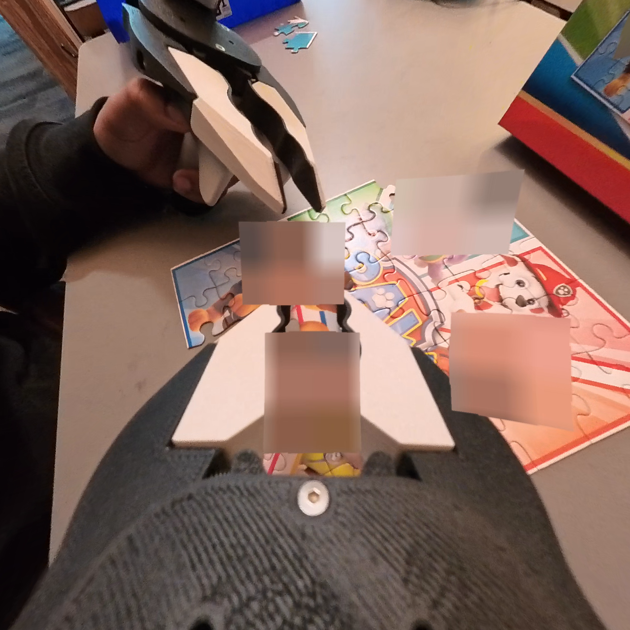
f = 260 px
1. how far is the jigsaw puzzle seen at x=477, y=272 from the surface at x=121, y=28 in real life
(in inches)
22.1 inches.
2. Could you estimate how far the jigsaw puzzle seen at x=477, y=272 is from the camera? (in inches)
7.4 inches.
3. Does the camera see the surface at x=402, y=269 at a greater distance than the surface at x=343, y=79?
No.
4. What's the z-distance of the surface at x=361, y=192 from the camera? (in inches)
9.2 inches.
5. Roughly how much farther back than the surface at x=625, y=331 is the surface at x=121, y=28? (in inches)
8.3 inches.
